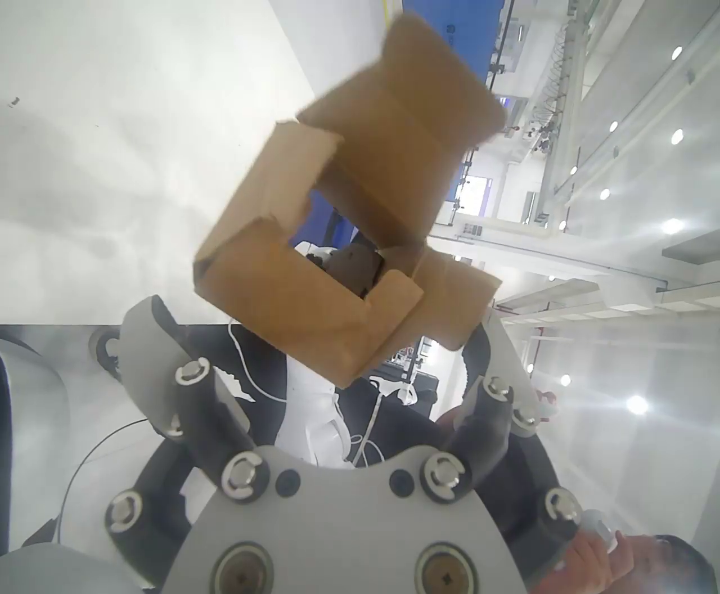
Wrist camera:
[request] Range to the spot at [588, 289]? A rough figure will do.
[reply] 5.9 metres
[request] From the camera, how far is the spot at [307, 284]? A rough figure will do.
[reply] 0.1 metres
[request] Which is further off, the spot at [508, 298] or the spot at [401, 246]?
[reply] the spot at [508, 298]
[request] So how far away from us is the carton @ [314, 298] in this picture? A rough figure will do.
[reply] 0.1 metres
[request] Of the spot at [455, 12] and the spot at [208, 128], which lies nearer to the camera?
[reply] the spot at [208, 128]
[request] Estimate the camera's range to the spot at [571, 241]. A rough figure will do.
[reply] 5.3 metres
